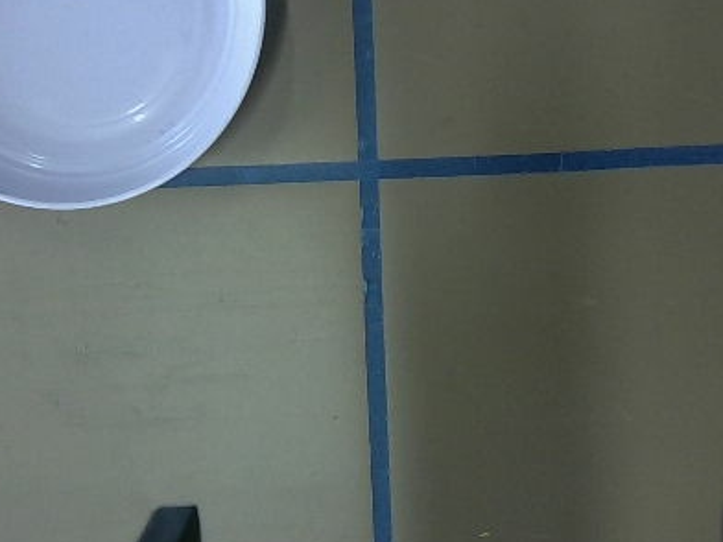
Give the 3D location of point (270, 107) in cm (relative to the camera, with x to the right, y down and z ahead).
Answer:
(-4.6, -8.2, 42.5)

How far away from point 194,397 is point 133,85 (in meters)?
0.163

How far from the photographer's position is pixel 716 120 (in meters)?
0.417

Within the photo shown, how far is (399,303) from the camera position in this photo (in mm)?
441

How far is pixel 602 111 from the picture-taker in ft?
1.372

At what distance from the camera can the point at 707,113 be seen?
416 mm

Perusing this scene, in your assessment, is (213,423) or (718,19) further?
(213,423)

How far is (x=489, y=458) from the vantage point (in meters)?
0.455

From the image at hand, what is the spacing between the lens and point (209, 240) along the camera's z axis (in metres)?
0.439

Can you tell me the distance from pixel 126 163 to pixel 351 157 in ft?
0.365

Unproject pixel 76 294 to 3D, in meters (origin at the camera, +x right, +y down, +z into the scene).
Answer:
(-0.147, 0.011, 0.447)

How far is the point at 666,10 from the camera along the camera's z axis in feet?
1.337

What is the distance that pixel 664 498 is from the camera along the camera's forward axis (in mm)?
455

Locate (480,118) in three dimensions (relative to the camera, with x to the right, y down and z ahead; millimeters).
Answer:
(60, -76, 422)

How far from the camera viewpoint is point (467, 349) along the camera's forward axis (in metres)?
0.444

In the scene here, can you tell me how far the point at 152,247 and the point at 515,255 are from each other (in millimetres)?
186

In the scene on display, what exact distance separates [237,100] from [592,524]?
288 millimetres

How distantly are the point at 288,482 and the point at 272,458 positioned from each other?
0.016 metres

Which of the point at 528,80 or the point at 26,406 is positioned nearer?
the point at 528,80

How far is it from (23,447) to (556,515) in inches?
11.18
